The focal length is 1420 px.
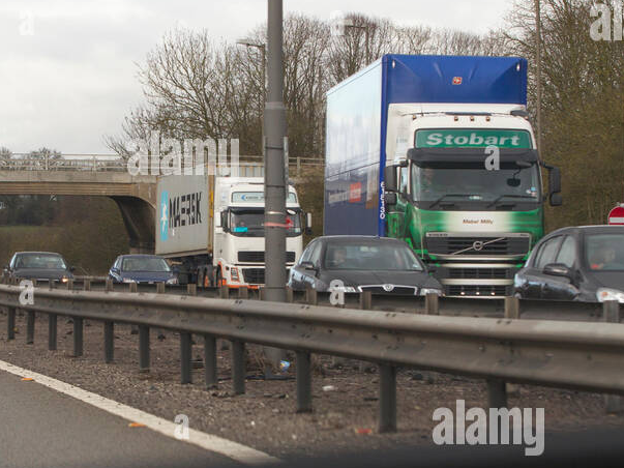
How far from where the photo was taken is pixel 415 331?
28.3 ft

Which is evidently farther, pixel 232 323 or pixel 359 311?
pixel 232 323

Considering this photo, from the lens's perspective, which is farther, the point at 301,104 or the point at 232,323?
the point at 301,104

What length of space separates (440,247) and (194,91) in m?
42.5

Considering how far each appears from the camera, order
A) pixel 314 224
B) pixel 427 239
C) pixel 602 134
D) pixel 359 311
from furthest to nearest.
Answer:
pixel 314 224 > pixel 602 134 > pixel 427 239 > pixel 359 311

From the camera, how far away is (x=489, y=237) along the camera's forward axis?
24.4 m

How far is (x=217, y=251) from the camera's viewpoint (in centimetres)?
3985

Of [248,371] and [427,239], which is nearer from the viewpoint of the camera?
[248,371]

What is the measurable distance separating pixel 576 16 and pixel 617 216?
16509mm

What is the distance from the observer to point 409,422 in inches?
382

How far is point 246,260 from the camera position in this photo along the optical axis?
125 feet

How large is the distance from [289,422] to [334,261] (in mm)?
9673

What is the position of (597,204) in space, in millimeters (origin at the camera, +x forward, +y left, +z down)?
(38516, -7525, -788)

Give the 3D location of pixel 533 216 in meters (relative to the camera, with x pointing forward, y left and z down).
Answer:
(24.69, -3.75, -0.29)

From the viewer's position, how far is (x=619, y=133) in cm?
3668

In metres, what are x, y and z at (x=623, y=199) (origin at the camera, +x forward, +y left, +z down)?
(37.87, -8.06, -0.91)

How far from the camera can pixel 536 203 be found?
24753 mm

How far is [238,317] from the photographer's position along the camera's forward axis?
11.4m

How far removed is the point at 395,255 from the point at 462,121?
527 cm

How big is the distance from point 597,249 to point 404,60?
34.0 feet

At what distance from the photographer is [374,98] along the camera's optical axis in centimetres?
2588

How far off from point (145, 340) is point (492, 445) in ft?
37.7

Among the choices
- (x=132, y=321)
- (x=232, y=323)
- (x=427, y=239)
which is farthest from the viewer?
(x=427, y=239)
